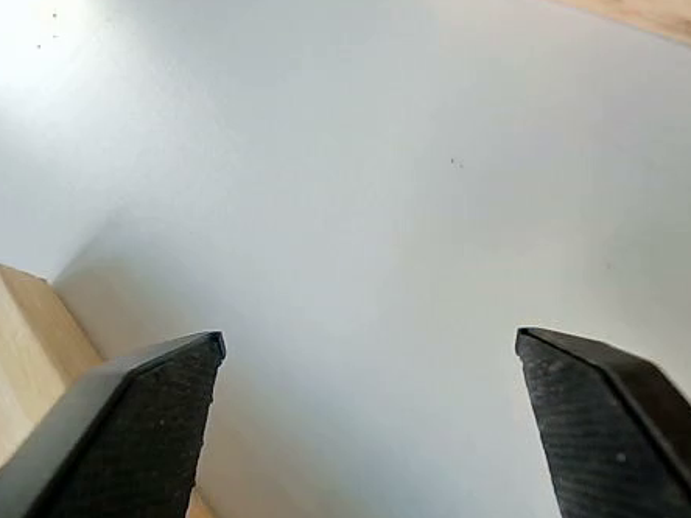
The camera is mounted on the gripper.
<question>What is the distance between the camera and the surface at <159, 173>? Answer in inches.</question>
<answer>Estimated at 7.3 in.</answer>
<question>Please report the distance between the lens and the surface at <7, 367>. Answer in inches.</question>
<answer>5.1 in from the camera.</answer>
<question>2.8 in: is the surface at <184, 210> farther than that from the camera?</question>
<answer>yes</answer>
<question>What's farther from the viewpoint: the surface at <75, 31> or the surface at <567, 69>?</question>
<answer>That's the surface at <75, 31>.</answer>
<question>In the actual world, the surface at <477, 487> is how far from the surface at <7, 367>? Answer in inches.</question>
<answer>About 5.0 in.</answer>
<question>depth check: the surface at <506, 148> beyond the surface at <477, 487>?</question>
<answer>yes</answer>
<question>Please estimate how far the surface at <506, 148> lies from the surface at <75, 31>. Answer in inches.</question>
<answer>Roughly 10.3 in.</answer>
